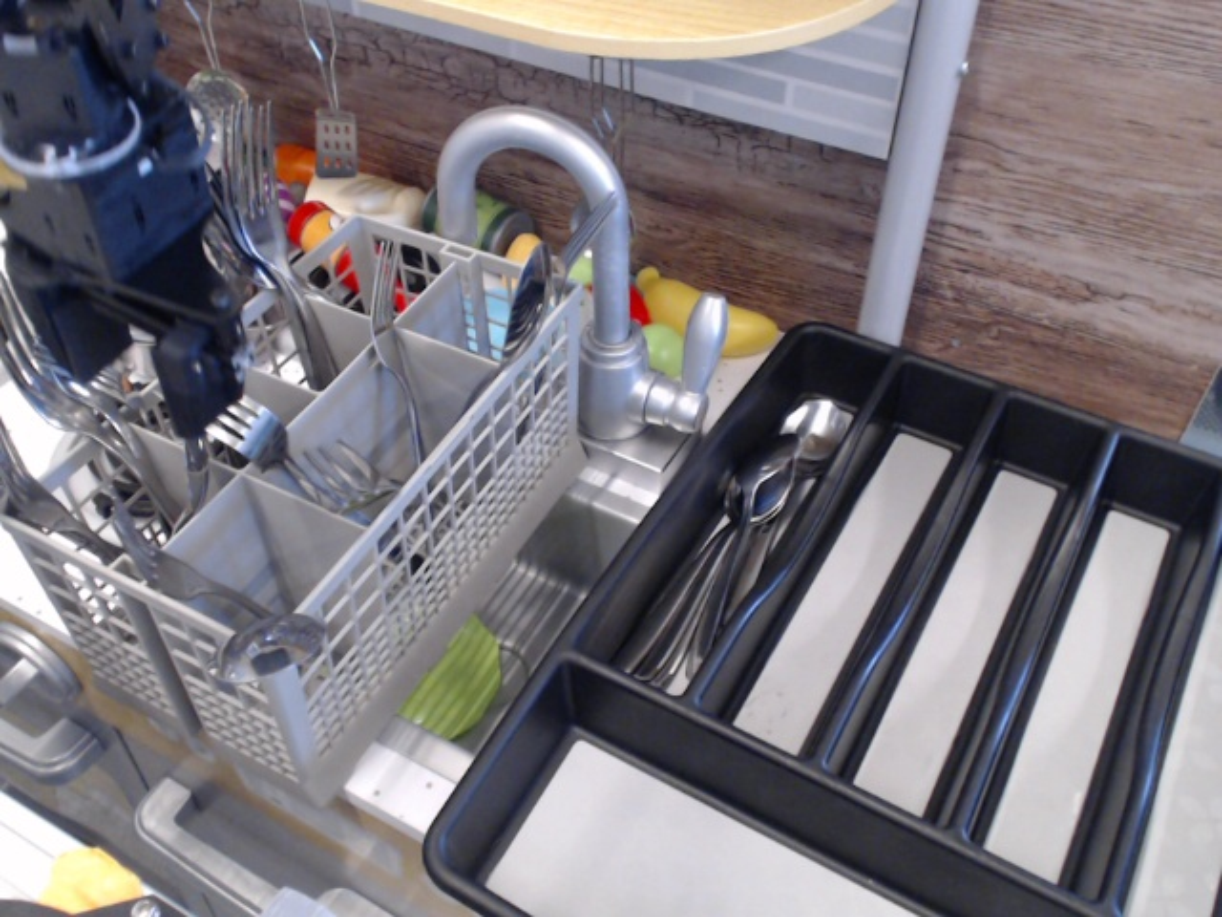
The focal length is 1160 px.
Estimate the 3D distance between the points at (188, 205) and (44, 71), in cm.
6.9
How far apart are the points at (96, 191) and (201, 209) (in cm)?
4.5
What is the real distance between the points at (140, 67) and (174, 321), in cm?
7.7
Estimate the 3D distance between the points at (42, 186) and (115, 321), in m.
0.09
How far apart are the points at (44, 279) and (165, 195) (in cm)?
5.8
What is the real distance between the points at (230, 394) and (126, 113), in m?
0.10
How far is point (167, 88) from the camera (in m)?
0.35
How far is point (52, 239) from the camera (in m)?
0.36
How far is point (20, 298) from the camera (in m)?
0.39
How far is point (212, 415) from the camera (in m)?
0.40
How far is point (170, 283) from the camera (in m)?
0.36
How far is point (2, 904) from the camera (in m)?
0.25
